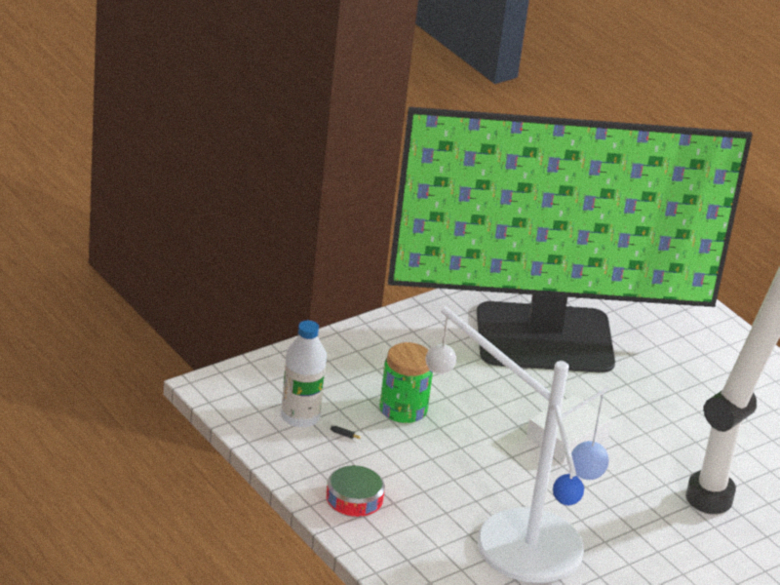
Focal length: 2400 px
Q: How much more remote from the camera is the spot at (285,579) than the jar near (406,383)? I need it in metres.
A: 1.04 meters
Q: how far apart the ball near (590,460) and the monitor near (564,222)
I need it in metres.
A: 0.50 meters
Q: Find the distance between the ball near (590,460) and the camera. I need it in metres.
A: 3.44 meters
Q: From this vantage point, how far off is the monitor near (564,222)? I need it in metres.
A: 3.79 meters
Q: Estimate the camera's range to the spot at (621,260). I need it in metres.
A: 3.83 meters
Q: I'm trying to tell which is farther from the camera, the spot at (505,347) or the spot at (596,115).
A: the spot at (596,115)
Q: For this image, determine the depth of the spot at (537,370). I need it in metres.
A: 3.85 meters
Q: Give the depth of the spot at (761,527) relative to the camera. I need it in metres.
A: 3.59 meters
